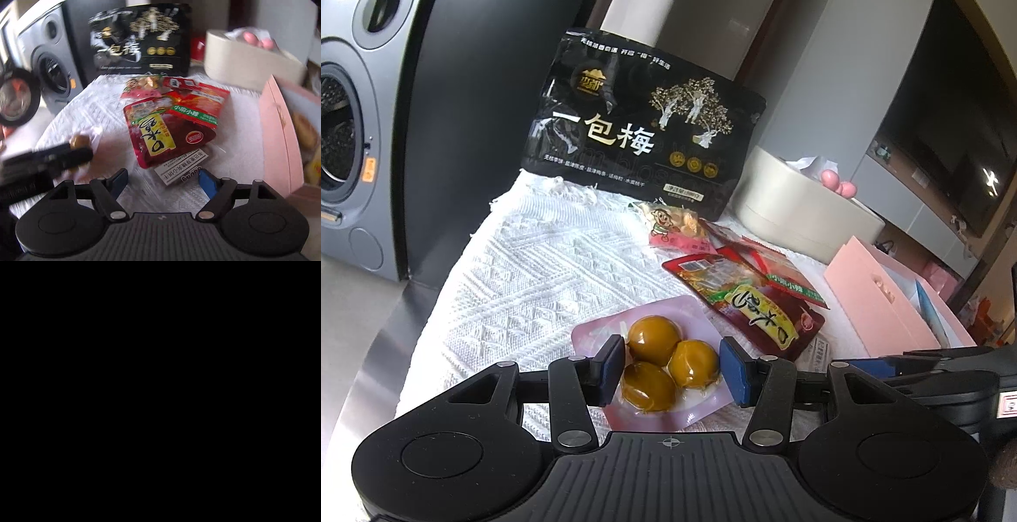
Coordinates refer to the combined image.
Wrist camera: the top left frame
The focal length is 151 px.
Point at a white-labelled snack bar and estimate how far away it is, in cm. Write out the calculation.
Pixel: (181, 167)
Opposite edges: (178, 157), (187, 178)
Span in the image = sqrt((187 - 178)^2 + (178 - 157)^2) = 23 px
True span: about 2.5 cm
Distance = focal length * true span / span in the image = 151 * 2.5 / 23 = 16.4 cm
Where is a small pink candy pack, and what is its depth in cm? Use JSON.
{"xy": [142, 87], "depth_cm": 24.5}
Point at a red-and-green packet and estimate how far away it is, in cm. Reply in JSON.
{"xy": [197, 104], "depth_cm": 20.0}
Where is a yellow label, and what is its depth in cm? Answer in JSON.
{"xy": [160, 134], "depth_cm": 17.4}
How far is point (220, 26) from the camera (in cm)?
61.3
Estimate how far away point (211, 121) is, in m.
0.175
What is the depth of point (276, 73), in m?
0.208
